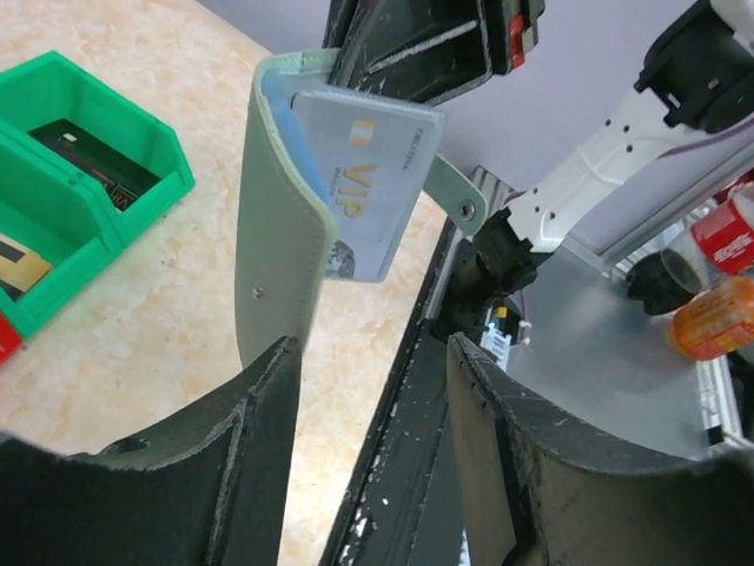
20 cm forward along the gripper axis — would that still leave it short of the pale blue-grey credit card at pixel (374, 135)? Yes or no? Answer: No.
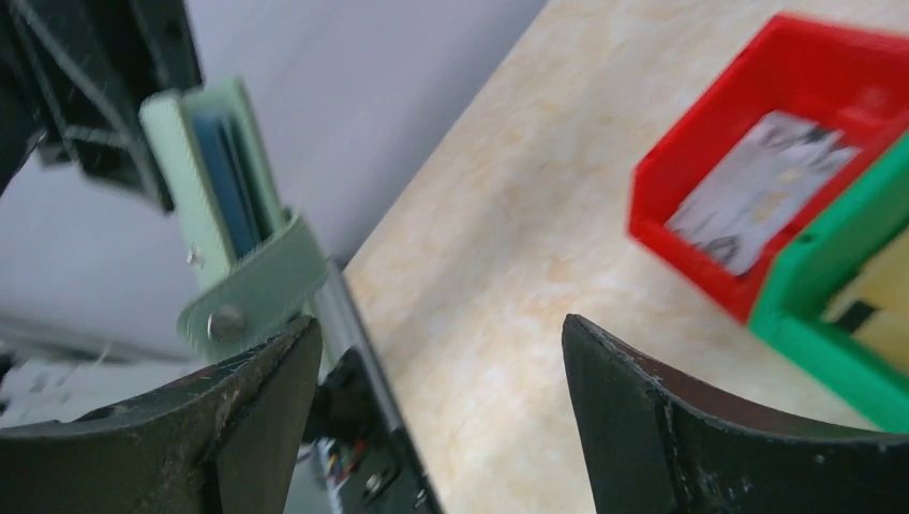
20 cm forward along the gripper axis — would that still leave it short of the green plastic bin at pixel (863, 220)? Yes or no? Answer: No.
